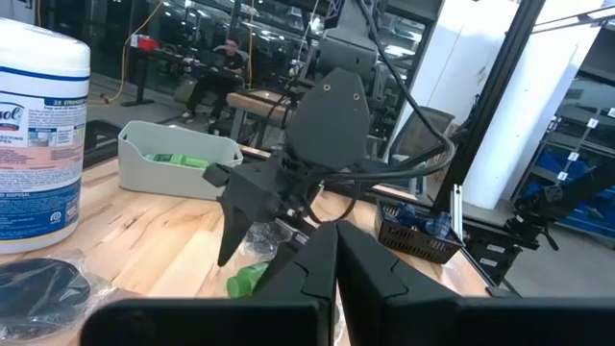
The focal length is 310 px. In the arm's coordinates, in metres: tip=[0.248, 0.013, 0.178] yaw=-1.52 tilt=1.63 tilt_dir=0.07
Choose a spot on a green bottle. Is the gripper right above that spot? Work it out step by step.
Green bottle: at (242, 283)
Spot straight below the gripper: below the picture
Offset right in the picture: about -0.034 m
Offset up in the picture: about 0.192 m
Picture right, in the arm's axes = (cos(yaw), sin(yaw)) = (cos(-1.52), sin(-1.52)) = (0.051, -0.999)
Picture up, in the arm's axes = (-sin(yaw), cos(yaw)) = (0.999, 0.051)
Move = offset right * picture right + offset up * picture up = -0.034 * (0.051, -0.999) + 0.192 * (0.999, 0.051) = (0.190, 0.044) m
Goal = tip + move = (0.248, 0.013) + (0.190, 0.044) = (0.438, 0.057) m
Distance to move = sqrt(0.190^2 + 0.044^2) = 0.195 m
Lined up (within 0.02 m)? 0.195 >= 0.02, so no
